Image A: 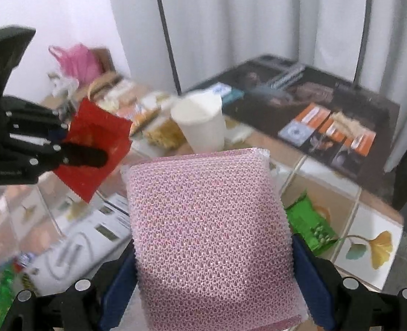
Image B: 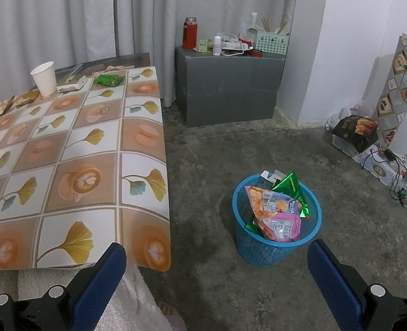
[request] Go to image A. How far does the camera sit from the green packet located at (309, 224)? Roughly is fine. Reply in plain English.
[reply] Somewhere near 23 cm.
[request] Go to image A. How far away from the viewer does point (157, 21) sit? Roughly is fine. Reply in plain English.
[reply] I'd estimate 104 cm.
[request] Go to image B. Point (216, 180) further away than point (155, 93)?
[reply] yes
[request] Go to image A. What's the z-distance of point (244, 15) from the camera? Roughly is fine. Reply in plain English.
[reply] Around 79 cm.
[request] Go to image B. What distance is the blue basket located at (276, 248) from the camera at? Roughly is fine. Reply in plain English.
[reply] It's about 50 cm away.
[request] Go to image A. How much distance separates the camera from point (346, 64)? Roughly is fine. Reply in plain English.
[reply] Its depth is about 60 cm.
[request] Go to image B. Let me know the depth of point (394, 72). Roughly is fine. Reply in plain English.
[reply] About 82 cm.
